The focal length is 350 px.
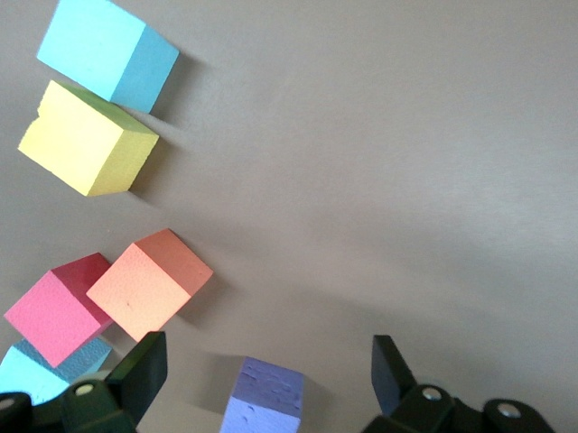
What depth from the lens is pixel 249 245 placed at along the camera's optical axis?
0.318m

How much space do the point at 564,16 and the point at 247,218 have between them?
0.300 m

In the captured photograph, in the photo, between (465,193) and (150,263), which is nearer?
(150,263)

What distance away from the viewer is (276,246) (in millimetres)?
316

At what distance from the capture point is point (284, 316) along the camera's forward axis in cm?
32.8

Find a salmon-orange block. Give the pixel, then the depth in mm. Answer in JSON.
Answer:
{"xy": [149, 281], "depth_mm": 265}

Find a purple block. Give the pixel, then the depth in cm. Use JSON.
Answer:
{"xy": [265, 396], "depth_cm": 29.3}

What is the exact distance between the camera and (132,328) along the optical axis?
0.891 feet

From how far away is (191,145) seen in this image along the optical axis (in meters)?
0.306

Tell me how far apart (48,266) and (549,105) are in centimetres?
47.0

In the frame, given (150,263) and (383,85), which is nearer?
(150,263)

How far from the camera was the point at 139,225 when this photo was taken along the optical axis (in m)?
0.322

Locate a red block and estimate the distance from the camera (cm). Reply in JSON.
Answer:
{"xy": [54, 310], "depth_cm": 27.7}

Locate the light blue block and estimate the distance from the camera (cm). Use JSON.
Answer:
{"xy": [109, 49], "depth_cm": 23.9}

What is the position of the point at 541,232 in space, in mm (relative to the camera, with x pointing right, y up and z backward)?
(216, -10, -300)

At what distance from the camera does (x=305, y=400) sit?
1.122 feet

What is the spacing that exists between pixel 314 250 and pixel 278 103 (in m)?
0.131

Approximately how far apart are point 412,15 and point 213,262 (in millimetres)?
268

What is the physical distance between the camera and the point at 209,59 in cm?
29.3

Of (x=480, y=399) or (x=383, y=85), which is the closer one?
(x=383, y=85)

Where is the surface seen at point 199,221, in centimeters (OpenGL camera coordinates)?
(-8.4, -0.1, -31.7)
